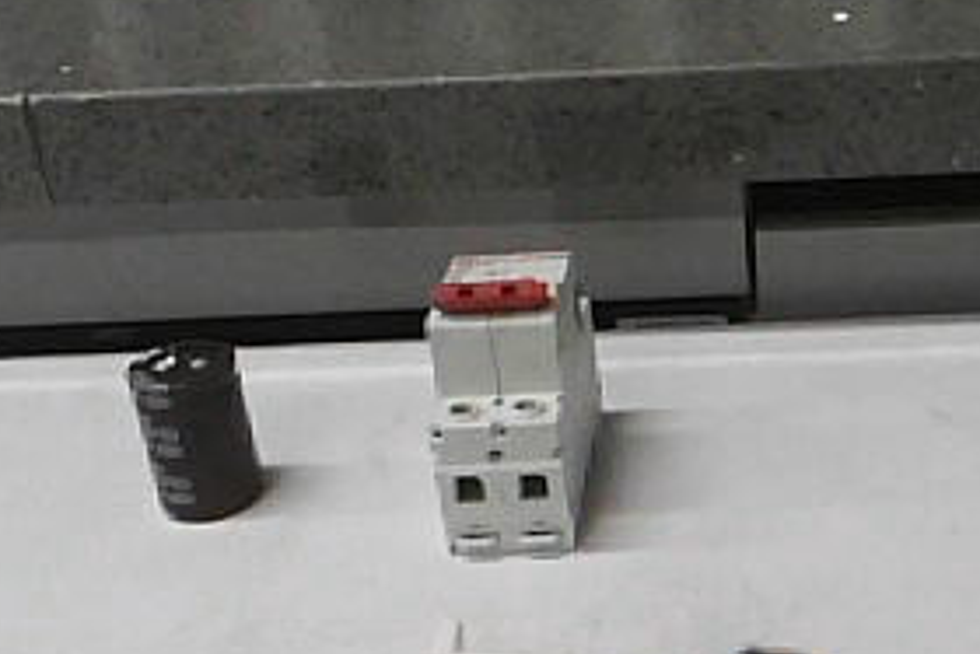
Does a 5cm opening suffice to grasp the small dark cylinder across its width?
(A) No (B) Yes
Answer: B
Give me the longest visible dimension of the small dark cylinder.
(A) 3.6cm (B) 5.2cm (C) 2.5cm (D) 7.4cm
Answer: B
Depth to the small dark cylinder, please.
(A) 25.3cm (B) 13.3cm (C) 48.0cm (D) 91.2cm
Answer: C
